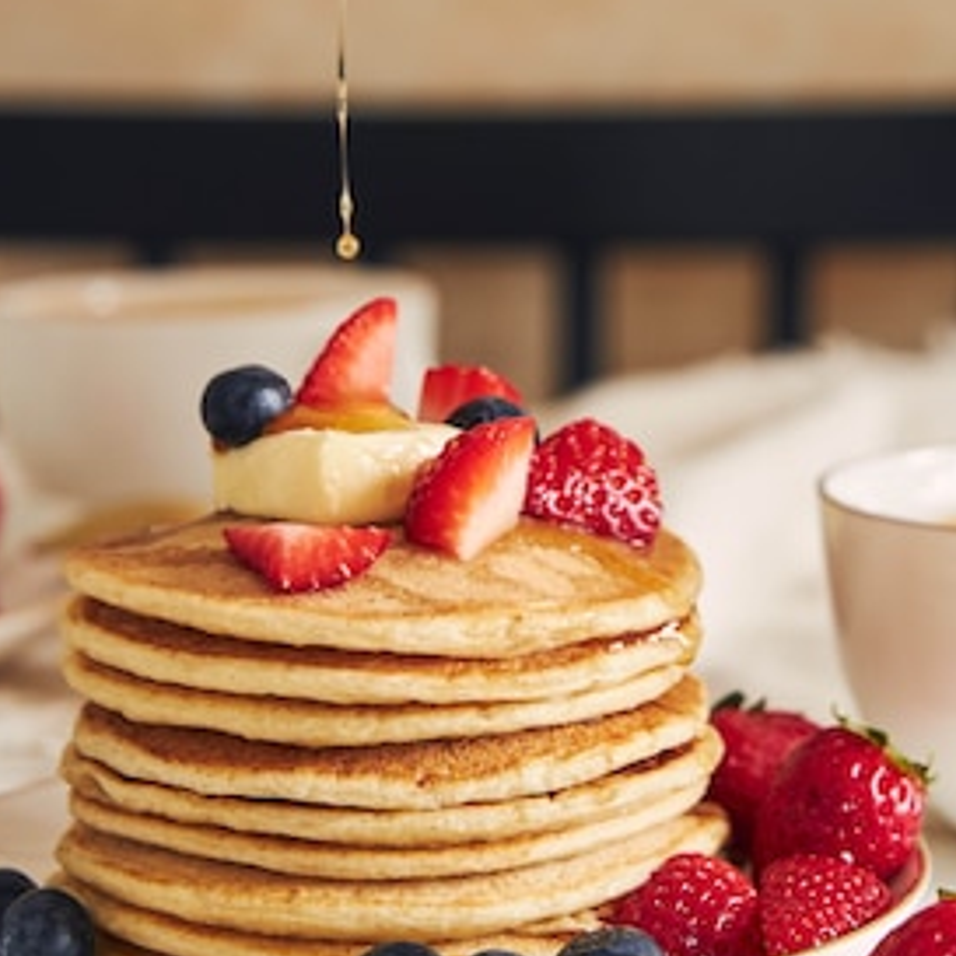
The camera is separated from the pat of butter by 64.5 centimeters.
The surface at column 541, row 667 sits 62.2 centimeters from the camera.
Between the white cup seen at column 155, row 365 and the sliced strawberry seen at column 306, row 551, the more distant from the lens is the white cup.
The distance of the pat of butter seen at column 323, row 474 from the sliced strawberry seen at column 306, row 551 is about 2.2 centimeters.
Relative to the camera, the surface at column 302, row 625 sits at a depth of 61.2 centimeters.
The range from the camera to the pancake seen at column 372, row 754 is 61.8 centimeters.
